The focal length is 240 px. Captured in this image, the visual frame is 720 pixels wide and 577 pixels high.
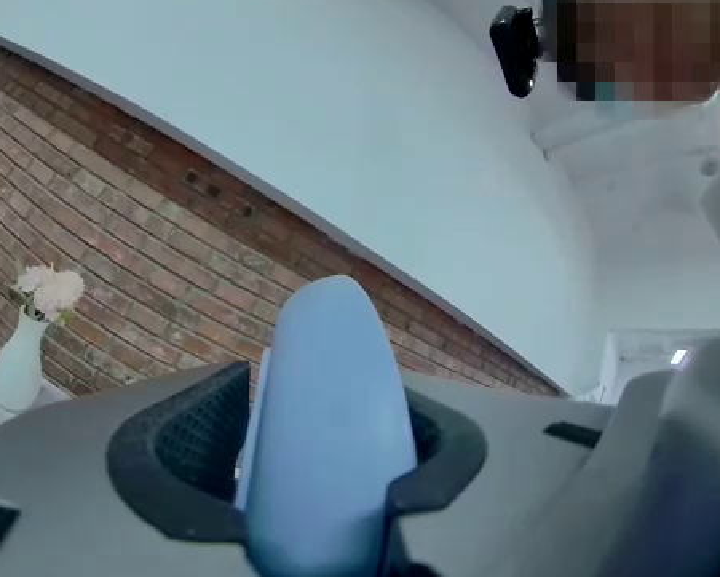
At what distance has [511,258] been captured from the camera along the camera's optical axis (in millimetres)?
1069

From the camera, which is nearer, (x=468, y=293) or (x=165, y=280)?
(x=165, y=280)

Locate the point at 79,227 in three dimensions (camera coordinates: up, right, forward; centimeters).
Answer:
(13.3, -75.4, 36.7)

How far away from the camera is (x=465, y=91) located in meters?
0.889

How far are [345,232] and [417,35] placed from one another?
101.9cm

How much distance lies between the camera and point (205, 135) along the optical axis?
1.402ft

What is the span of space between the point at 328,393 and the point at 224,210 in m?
0.679

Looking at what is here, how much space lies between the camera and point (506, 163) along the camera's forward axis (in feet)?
3.430

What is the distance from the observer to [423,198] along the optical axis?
77.1 cm

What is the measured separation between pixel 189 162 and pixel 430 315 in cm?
104.8

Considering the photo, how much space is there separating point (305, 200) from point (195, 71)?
0.489 meters

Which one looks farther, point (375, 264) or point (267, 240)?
point (375, 264)

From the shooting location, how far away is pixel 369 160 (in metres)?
0.660

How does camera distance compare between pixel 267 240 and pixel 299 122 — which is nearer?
pixel 299 122

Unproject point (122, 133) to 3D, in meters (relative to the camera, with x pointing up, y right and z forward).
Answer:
(0.441, -0.683, 0.393)

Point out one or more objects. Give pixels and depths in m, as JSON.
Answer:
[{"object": "plate", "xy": [324, 437], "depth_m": 0.075}]

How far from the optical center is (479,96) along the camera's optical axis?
94.5 cm

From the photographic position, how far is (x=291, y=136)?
0.538m
